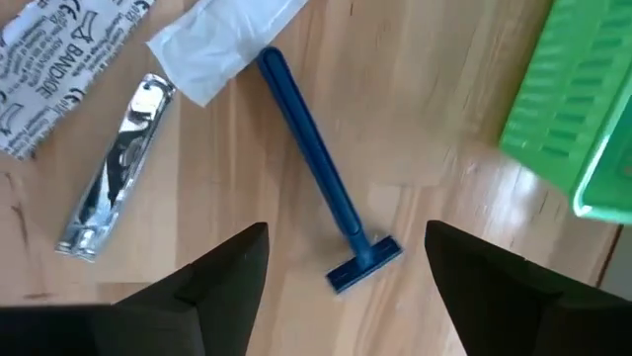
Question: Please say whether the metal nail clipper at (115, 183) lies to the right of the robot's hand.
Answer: no

